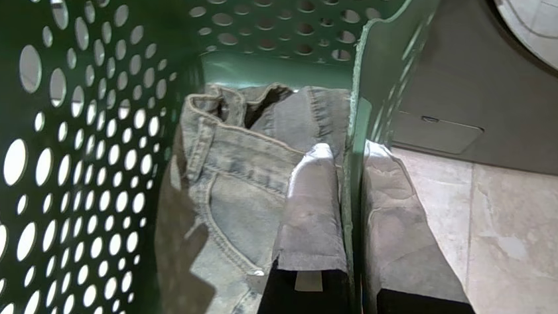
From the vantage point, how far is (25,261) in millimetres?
179

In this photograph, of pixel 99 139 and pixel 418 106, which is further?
pixel 418 106

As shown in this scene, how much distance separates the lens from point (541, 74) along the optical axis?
1.538 feet

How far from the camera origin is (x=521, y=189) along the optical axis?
73.0cm

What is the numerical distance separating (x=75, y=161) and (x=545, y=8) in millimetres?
392

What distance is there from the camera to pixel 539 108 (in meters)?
0.535

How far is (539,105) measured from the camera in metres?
0.529

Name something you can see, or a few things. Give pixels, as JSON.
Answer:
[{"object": "clothes", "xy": [227, 198]}]

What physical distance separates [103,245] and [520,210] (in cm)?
70.8

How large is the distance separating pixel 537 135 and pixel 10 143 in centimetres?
64.6

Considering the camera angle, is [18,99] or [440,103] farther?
[440,103]

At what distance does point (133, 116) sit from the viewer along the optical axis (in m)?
0.250

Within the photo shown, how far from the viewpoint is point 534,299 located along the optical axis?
66.8 cm

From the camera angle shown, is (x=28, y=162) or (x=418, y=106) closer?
(x=28, y=162)

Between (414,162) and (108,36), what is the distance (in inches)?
24.97

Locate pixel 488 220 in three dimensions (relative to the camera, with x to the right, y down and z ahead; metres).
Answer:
(0.365, 0.110, 0.719)

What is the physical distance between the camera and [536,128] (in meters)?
0.585

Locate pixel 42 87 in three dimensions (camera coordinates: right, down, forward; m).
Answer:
(-0.094, -0.028, 0.181)
